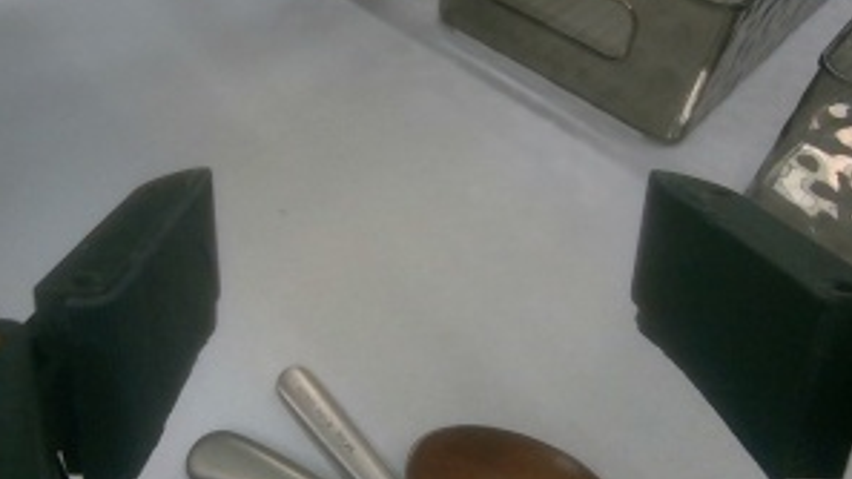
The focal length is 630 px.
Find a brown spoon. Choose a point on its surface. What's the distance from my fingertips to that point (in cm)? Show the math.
Where the fingertips would meet: at (418, 212), depth ≈ 11.2 cm
Brown spoon: at (477, 466), depth ≈ 18.4 cm
Ahead = object depth − fingertip depth = 18.4 − 11.2 = 7.2 cm
Right of the fingertips ≈ 2.4 cm
Down from the fingertips ≈ 8.1 cm
Straight-line distance = √(ahead² + right² + down²) = √(7.2² + 2.4² + 8.1²) = 11.1 cm
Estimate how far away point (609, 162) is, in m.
0.286
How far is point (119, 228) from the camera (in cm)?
7.8
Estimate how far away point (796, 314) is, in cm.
7.0
